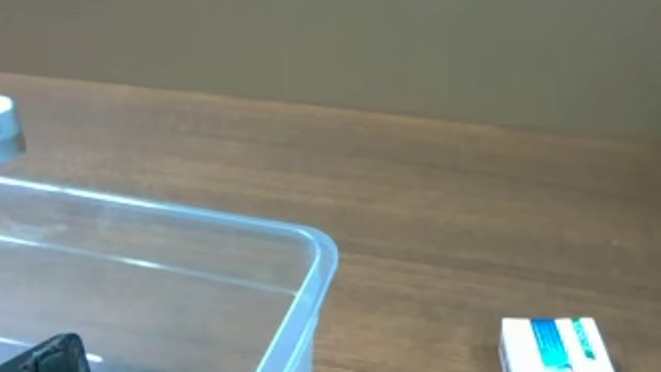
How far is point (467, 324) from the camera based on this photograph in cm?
38.3

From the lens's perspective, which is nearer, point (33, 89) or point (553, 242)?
point (553, 242)

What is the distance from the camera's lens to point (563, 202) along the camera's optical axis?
49.9cm

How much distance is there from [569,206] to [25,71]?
569mm

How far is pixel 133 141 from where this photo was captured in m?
0.591

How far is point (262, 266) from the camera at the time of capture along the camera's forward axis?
0.950ft

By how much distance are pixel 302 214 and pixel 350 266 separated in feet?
0.239

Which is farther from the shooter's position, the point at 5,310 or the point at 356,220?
the point at 356,220

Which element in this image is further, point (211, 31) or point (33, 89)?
point (33, 89)

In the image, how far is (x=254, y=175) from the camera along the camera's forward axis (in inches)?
21.16

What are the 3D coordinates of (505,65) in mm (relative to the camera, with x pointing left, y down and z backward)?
(-163, -112, -586)

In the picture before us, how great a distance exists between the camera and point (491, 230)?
1.534 feet

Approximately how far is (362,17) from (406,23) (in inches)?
1.64

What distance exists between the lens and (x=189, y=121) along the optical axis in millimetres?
624

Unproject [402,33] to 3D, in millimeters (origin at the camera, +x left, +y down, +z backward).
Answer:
(-68, -142, -595)

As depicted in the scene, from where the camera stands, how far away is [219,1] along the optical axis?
62.5cm

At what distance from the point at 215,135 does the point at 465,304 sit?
0.296 metres

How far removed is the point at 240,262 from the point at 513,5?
381 mm

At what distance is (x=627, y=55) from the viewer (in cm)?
55.0

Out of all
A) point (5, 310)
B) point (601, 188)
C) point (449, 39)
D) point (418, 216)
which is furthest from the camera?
point (449, 39)

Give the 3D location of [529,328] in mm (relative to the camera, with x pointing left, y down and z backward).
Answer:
(-107, 76, -345)

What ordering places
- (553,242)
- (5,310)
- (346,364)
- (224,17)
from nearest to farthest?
(346,364) < (5,310) < (553,242) < (224,17)

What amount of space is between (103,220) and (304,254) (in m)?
0.100
